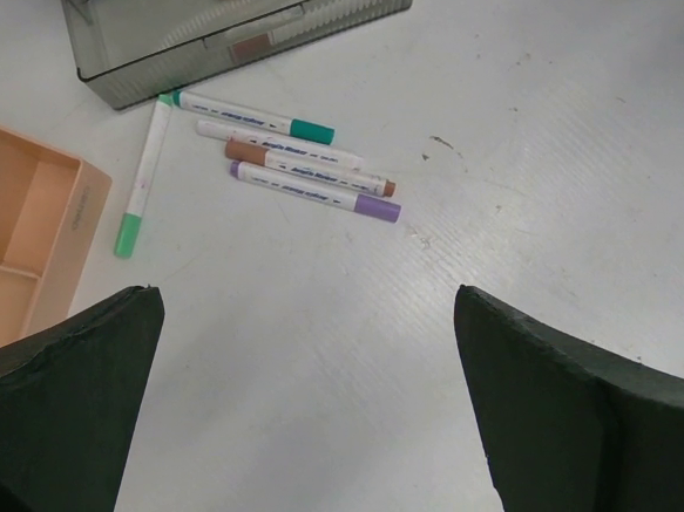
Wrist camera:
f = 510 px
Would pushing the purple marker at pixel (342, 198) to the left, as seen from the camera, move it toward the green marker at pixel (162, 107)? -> yes
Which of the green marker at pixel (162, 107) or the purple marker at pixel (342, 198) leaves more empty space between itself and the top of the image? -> the purple marker
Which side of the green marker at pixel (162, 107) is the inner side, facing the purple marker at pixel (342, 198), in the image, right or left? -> right
